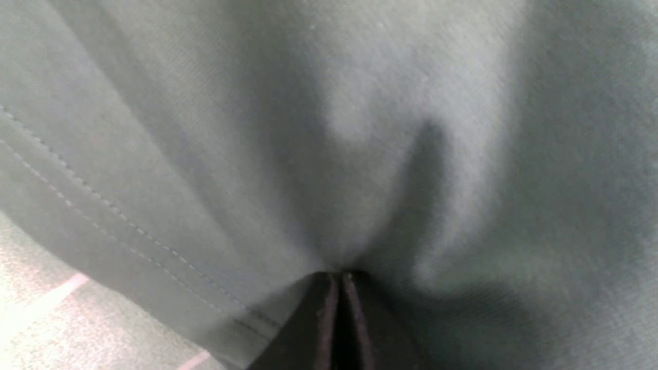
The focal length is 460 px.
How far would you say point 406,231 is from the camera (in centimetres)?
10.0

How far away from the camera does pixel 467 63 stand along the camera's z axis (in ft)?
0.292

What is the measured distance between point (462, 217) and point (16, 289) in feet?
0.353

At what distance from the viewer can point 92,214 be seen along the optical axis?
0.350 feet

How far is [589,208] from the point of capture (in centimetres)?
8.7

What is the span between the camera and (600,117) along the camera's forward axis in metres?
0.083

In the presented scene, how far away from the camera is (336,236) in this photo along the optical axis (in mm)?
106

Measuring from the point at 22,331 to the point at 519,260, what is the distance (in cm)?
12.3

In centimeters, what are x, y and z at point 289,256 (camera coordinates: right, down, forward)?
(-1.0, 1.6, 11.0)

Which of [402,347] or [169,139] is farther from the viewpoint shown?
[169,139]

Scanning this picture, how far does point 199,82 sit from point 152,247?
41mm

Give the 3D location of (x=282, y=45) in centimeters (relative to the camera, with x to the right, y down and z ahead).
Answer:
(-1.0, -2.8, 9.1)

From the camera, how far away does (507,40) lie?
86 mm

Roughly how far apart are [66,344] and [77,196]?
0.146ft

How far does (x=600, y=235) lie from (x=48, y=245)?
11.8 centimetres

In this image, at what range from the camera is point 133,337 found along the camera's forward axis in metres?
0.121

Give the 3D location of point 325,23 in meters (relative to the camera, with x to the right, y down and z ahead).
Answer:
(-0.001, -0.032, 0.089)

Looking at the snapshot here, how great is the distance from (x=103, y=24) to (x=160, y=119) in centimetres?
2.1

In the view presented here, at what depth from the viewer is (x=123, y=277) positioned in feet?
0.369
